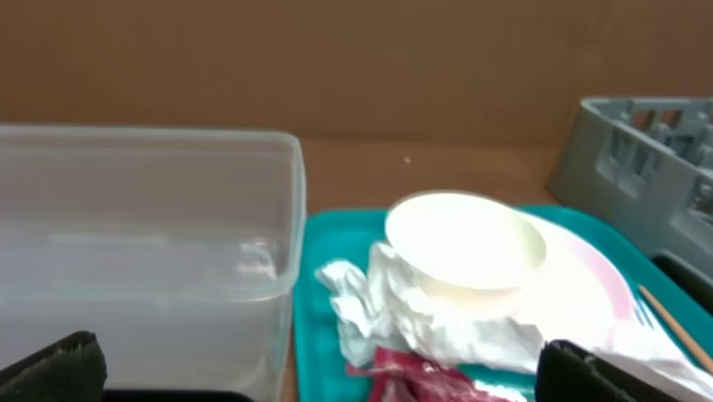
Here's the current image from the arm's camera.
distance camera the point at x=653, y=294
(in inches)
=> About 15.0 in.
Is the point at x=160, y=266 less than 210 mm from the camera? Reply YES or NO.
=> NO
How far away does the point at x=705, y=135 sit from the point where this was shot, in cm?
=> The depth is 54.0 cm.
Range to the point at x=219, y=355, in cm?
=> Estimated at 25.3 cm.
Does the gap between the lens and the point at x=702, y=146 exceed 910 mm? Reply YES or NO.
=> NO
